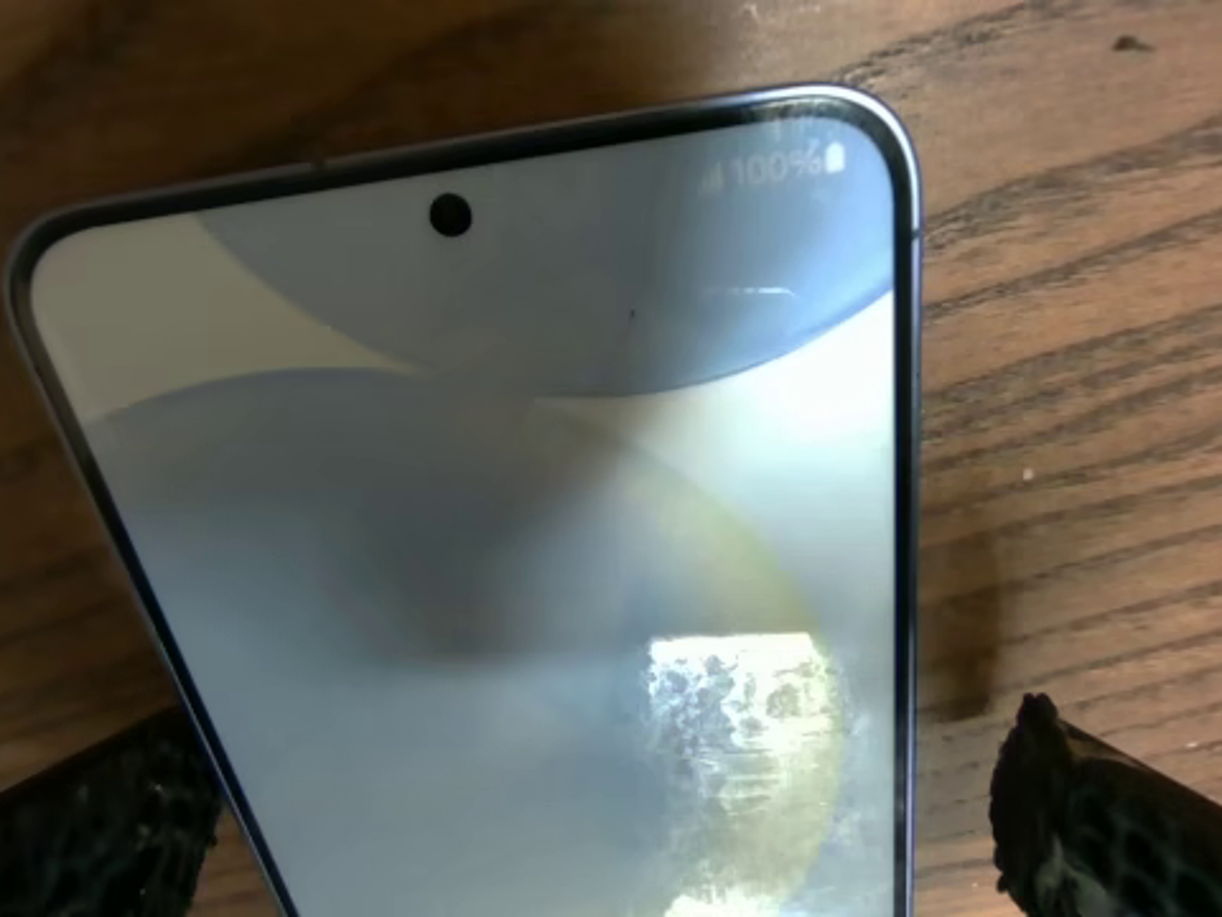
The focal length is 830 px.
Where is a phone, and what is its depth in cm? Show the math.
Location: (477, 385)
Opposite edges: (95, 501), (915, 501)
Size in the image = 915 − 95 = 820 px
True size ≈ 8.3 cm
Distance = focal length × true size / size in the image = 830 × 8.3 / 820 = 8.4 cm
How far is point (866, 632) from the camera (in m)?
0.09
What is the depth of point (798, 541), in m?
0.09
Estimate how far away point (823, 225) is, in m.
0.07
